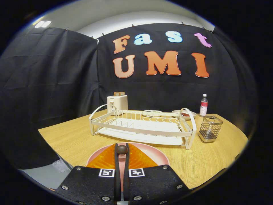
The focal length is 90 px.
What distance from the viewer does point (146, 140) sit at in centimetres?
30.9

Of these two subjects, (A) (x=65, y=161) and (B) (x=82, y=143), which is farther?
(B) (x=82, y=143)

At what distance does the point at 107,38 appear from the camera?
3.320 feet

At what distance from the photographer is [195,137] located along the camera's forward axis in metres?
0.316

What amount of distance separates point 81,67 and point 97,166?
112.7cm

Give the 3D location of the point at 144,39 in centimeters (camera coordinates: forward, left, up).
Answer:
(85.8, -12.9, 84.8)

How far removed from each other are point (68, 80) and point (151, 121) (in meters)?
0.900

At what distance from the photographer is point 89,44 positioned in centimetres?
90.8

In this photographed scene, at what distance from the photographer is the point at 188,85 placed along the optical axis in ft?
2.557

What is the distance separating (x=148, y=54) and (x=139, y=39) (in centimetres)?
28.7

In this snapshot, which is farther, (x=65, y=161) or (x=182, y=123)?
(x=182, y=123)

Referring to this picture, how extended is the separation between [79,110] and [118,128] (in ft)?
2.650

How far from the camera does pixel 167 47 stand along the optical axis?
788 mm

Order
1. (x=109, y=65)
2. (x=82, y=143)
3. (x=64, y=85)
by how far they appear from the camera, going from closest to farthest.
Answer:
(x=82, y=143) → (x=64, y=85) → (x=109, y=65)

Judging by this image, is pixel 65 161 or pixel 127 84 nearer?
pixel 65 161

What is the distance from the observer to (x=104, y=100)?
1101mm

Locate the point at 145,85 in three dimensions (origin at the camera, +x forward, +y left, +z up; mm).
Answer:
(929, -94, 202)

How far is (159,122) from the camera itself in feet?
1.704

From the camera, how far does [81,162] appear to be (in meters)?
0.176

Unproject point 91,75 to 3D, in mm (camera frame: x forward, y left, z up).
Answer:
(1008, 536, 393)

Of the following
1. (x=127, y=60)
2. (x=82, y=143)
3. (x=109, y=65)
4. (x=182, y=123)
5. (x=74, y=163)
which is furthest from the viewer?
(x=109, y=65)

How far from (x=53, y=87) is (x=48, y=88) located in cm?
5.7

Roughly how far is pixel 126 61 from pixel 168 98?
0.640 m
